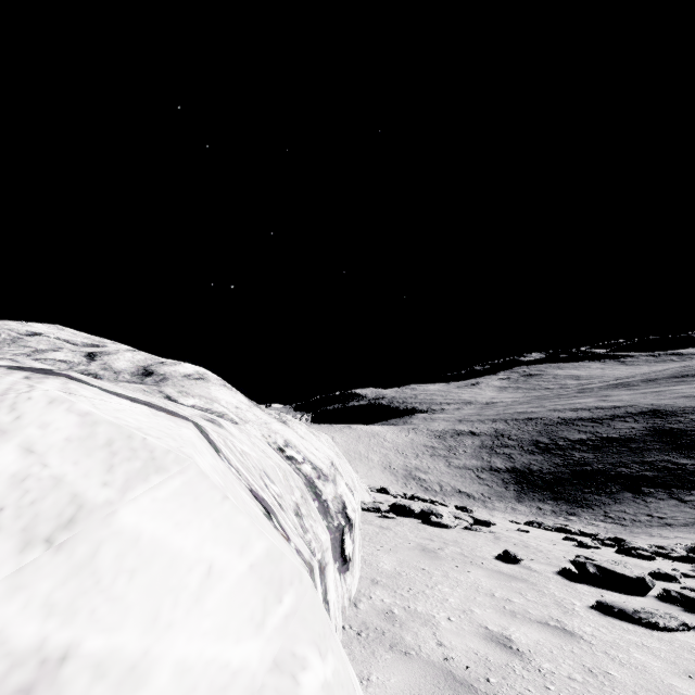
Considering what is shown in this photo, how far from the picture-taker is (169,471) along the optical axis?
4.11 feet

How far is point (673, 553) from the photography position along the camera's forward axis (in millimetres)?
11523

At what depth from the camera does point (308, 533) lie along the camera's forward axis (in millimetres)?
3252

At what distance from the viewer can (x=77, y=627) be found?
823mm

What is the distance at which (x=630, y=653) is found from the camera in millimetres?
3973

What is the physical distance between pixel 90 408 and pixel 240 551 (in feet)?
2.75

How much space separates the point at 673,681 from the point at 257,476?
471 centimetres

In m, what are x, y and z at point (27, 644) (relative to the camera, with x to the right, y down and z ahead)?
(-0.71, 0.66, 0.77)

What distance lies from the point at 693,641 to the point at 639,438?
8556cm

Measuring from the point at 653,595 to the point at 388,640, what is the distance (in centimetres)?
609

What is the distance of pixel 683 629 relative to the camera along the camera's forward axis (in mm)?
4770

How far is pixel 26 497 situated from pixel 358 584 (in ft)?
17.0

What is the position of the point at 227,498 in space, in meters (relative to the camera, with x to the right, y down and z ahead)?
(-0.45, 0.56, 1.29)

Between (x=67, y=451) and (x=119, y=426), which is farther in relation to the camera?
(x=119, y=426)

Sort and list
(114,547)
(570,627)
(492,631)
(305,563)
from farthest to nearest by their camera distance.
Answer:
(570,627), (492,631), (305,563), (114,547)

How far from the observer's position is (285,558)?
4.08ft

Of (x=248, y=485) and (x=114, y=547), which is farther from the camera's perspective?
(x=248, y=485)

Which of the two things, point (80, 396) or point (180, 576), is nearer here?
point (180, 576)

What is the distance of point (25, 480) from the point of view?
106cm

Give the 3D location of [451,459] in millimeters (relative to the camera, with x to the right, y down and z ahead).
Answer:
(23315, 25269, 78125)

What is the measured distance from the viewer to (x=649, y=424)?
249 ft

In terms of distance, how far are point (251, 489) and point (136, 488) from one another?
110 centimetres

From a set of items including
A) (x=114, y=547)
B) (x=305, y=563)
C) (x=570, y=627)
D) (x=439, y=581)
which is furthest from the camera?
(x=439, y=581)
